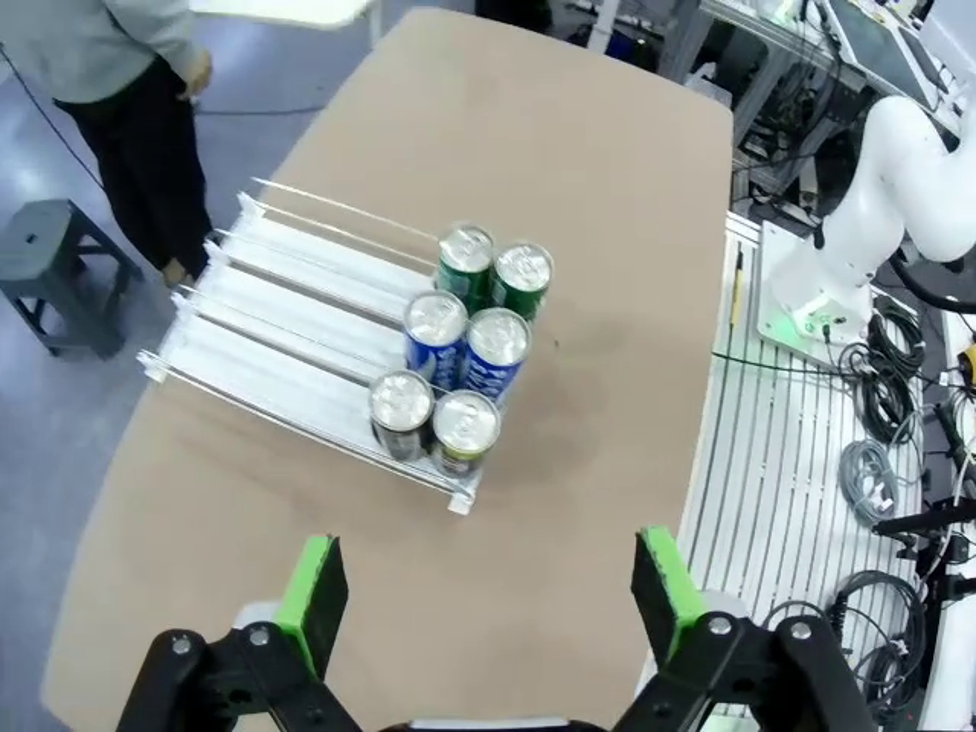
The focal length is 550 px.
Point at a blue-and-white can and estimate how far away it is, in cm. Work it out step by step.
Location: (435, 319)
Edges: (406, 341), (462, 341)
Apparent size = 462 - 406 = 56 px
True size ~ 4.6 cm
Depth = focal length * true size / apparent size = 550 * 4.6 / 56 = 45.2 cm
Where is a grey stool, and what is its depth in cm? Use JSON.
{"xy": [41, 250], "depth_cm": 106.5}
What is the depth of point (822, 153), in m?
2.050
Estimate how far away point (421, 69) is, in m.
0.762
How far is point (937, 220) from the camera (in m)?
0.481
